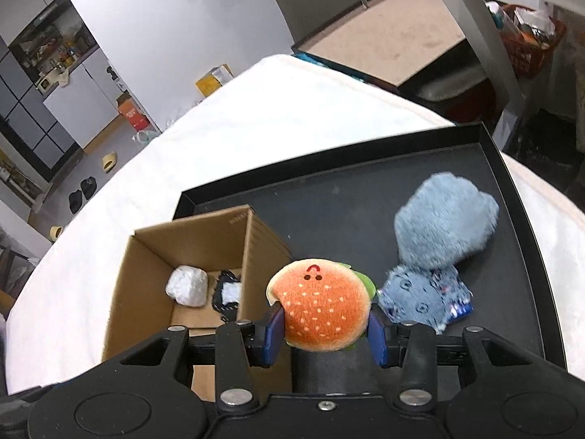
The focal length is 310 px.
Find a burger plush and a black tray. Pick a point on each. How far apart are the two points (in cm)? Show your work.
Burger plush: pixel (324, 299), depth: about 12.7 cm
Black tray: pixel (333, 203), depth: about 34.6 cm
Offset across the image: about 6.4 cm
Depth offset = 34.6 - 12.7 = 21.9 cm
Distance = sqrt(offset across the image^2 + depth offset^2) = sqrt(6.4^2 + 21.9^2) = 22.8 cm
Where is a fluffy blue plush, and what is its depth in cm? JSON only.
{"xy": [449, 219], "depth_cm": 22.0}
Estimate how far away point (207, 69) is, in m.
1.324
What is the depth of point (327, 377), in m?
0.252
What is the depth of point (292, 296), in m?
0.130
